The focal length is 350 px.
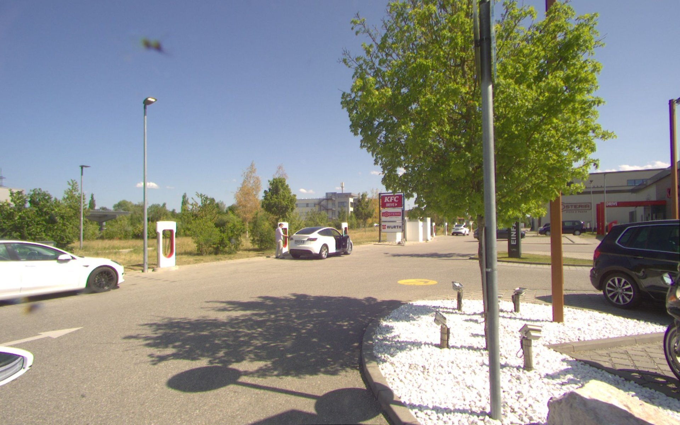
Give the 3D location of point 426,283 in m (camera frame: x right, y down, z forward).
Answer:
(2.25, 1.62, 9.04)

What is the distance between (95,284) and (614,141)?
10.9 metres

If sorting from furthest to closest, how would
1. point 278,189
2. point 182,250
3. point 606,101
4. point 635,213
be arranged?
point 635,213
point 278,189
point 182,250
point 606,101

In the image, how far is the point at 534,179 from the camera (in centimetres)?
350

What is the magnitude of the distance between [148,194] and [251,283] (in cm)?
610

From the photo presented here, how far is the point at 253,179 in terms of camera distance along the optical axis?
4322cm

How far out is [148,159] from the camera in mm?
13030

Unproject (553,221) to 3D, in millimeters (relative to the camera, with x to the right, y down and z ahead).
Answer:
(3097, 39, 5046)

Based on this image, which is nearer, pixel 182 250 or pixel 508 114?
pixel 508 114

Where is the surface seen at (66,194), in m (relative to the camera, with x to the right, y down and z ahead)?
(-28.29, -2.46, 35.85)

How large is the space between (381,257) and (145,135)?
11664 millimetres

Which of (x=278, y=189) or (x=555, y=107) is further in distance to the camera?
(x=278, y=189)

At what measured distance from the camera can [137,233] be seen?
3554 centimetres

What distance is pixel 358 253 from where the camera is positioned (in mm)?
21293

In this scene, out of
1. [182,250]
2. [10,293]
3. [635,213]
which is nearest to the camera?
[10,293]

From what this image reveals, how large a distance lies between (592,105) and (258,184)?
4385 cm

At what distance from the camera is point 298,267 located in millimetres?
14176

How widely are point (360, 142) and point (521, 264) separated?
40.1 ft

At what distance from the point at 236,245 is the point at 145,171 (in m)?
7.43

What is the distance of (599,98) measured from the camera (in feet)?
9.05

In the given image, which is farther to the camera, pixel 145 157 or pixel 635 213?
pixel 635 213

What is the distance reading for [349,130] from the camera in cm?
381

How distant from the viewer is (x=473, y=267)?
12754mm
